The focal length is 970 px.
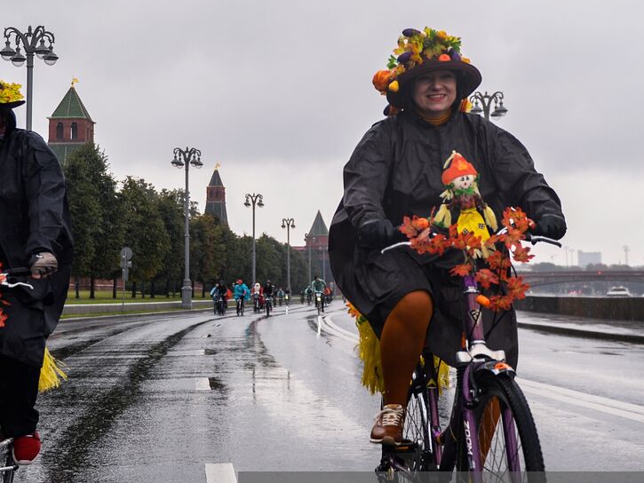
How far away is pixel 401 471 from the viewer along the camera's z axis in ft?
12.5

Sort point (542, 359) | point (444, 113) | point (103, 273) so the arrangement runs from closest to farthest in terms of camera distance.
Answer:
point (444, 113) → point (542, 359) → point (103, 273)

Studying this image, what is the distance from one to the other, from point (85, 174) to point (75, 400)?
5456cm

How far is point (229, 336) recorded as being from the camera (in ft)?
73.2

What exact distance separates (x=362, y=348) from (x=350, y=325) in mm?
25448

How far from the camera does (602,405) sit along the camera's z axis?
8.85 metres

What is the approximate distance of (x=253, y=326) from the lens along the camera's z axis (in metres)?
29.8

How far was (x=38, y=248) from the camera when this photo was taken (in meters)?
3.95

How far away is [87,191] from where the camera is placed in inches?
2379

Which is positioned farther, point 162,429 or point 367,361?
point 162,429

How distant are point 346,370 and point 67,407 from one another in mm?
5045

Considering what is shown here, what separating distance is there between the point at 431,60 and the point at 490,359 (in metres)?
1.39

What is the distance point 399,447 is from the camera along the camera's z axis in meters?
3.70

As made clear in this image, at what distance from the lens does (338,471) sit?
5.58m

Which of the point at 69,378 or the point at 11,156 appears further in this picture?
the point at 69,378

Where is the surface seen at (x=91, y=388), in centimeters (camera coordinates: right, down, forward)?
(-247, 158, 1024)

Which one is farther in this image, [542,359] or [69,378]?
[542,359]

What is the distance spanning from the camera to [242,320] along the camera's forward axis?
118 feet

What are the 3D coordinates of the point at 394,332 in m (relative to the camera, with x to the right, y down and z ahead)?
(0.27, 0.34, 3.66)

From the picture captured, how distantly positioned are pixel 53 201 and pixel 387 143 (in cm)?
146

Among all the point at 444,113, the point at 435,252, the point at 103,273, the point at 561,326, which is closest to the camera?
the point at 435,252

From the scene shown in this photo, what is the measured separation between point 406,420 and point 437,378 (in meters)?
0.21

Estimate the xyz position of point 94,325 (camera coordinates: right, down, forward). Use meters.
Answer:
(-6.97, 2.58, 29.32)
